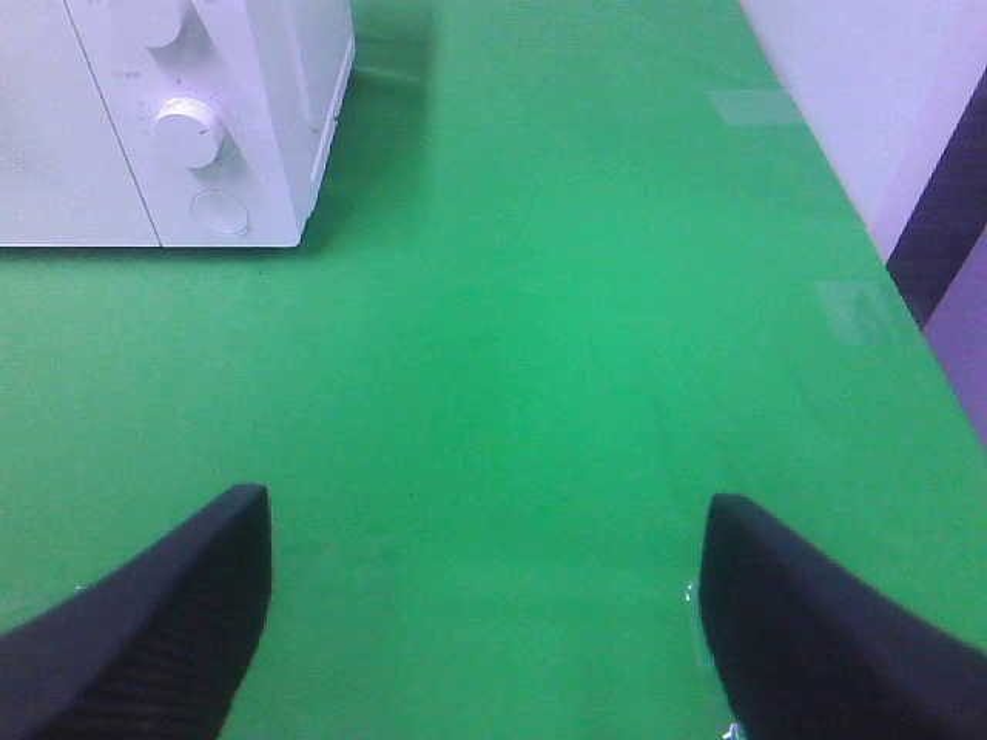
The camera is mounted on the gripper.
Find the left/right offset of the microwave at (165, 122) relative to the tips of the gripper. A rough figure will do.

left by 7 inches

